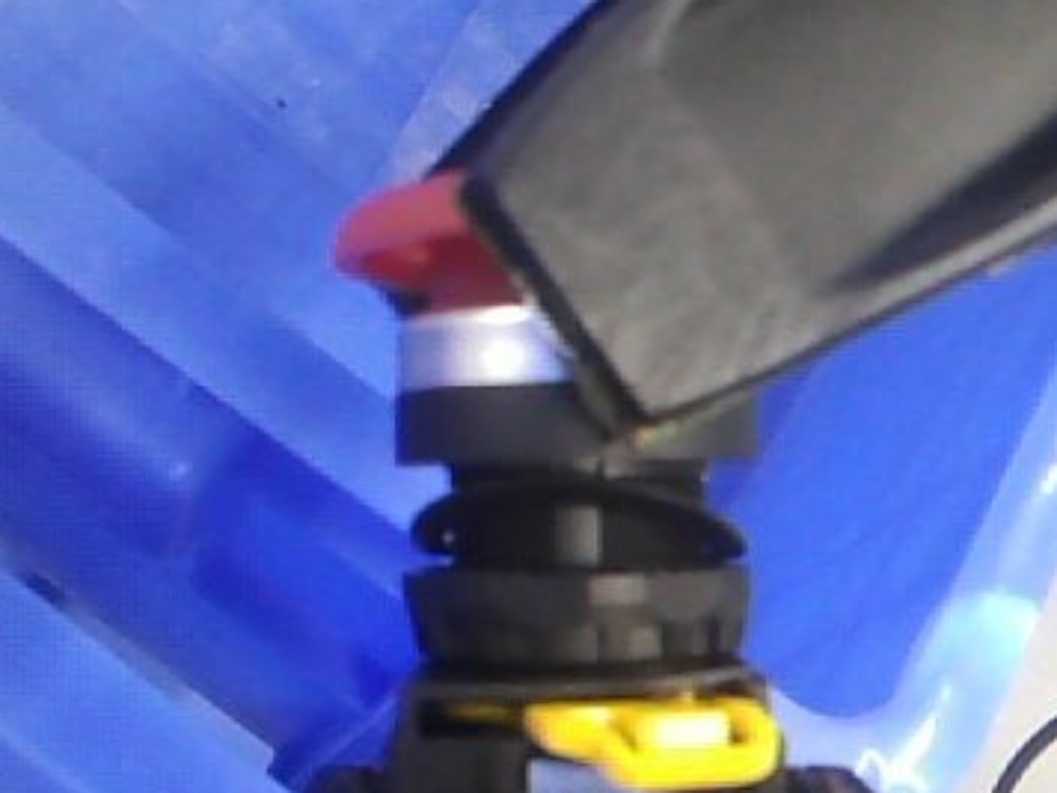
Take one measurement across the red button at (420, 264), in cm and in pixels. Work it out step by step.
True size ~ 1.0 cm
Opposite edges: (383, 190), (443, 310)
Size in the image = sqrt((443 - 383)**2 + (310 - 190)**2) = 134 px
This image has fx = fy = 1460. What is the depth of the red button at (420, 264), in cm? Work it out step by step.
Distance = focal length * true size / size in the image = 1460 * 1.0 / 134 = 10.9 cm
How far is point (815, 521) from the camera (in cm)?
35.0
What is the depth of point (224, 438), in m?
0.218
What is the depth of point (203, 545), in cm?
24.2
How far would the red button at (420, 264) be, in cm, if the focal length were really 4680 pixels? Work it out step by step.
Distance = focal length * true size / size in the image = 4680 * 1.0 / 134 = 34.9 cm
